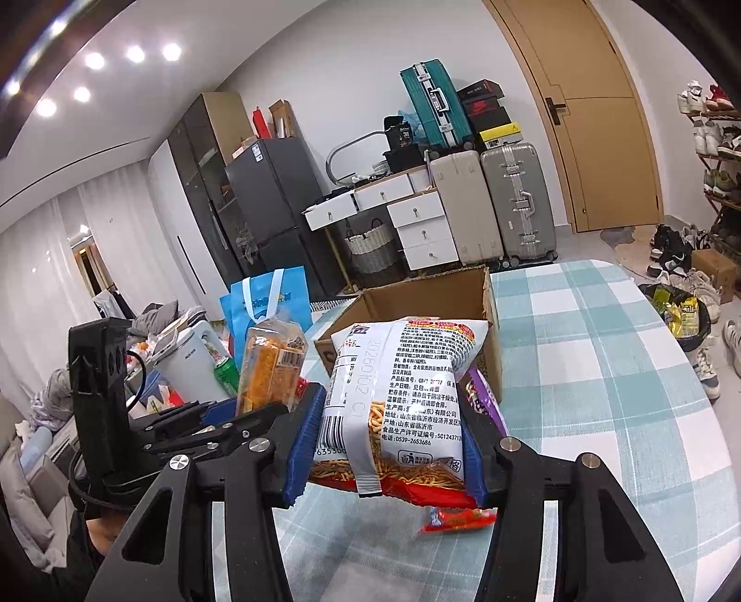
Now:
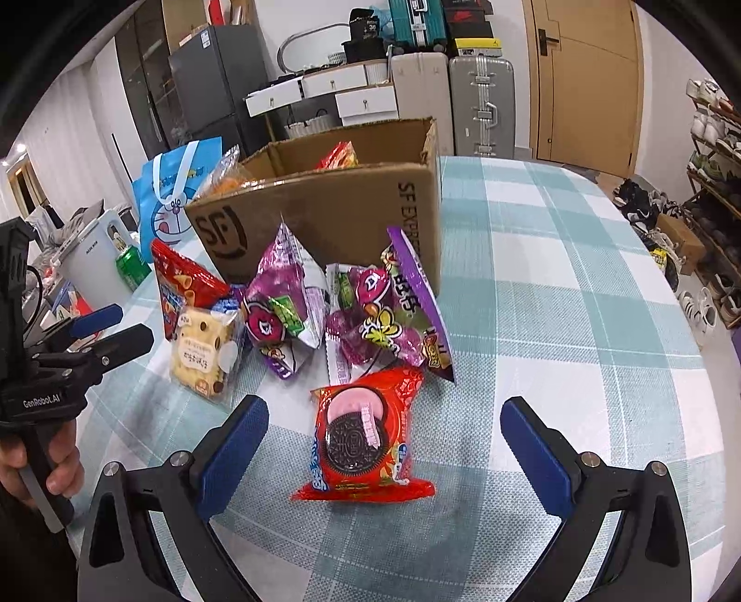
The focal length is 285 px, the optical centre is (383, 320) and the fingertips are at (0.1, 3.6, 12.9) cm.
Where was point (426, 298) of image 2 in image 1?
[494, 413]
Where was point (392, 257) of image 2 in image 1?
[472, 387]
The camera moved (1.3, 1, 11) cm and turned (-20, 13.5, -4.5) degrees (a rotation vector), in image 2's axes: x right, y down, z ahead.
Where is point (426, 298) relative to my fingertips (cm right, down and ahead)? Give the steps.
Match in image 1: (494, 413)
Lens distortion: too large to triangulate
Estimated depth ≈ 15.6 cm
Right of the camera = (x - centre x) · depth / focal length = (426 - 383) · 15.6 / 285 = 2.4 cm
Down from the camera = (y - centre y) · depth / focal length = (298 - 320) · 15.6 / 285 = -1.2 cm
Offset = (right, down, depth) - fingertips = (2.4, -1.2, 15.6) - (0.1, 3.6, 12.9) = (2.3, -4.8, 2.7) cm
Between the fingers? no
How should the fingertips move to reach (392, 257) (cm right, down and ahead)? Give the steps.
Match in image 1: (472, 387)
Lens distortion: too large to triangulate
Estimated depth ≈ 16.3 cm
Right of the camera = (x - centre x) · depth / focal length = (392 - 383) · 16.3 / 285 = 0.5 cm
Down from the camera = (y - centre y) · depth / focal length = (257 - 320) · 16.3 / 285 = -3.6 cm
Offset = (right, down, depth) - fingertips = (0.5, -3.6, 16.3) - (0.1, 3.6, 12.9) = (0.4, -7.2, 3.4) cm
Between the fingers? no
